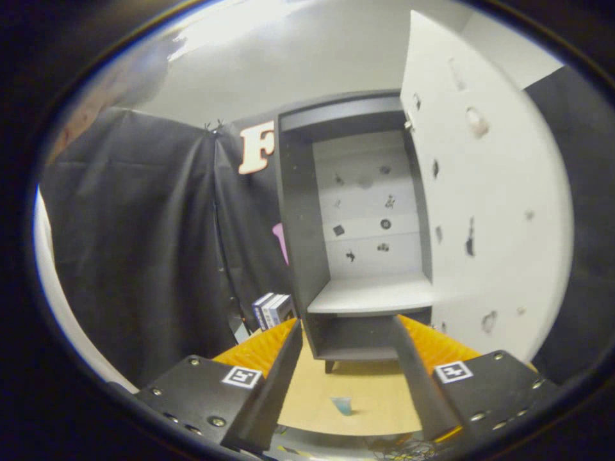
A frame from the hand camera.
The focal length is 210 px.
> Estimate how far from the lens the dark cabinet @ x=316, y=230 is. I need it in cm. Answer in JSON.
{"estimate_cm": 71.1}
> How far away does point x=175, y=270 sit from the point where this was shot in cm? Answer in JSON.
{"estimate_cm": 83.6}
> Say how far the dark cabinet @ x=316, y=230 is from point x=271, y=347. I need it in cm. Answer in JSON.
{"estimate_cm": 61.7}
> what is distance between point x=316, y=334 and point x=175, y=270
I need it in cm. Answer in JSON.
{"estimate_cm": 72.7}
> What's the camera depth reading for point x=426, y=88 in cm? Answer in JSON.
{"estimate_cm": 23.5}
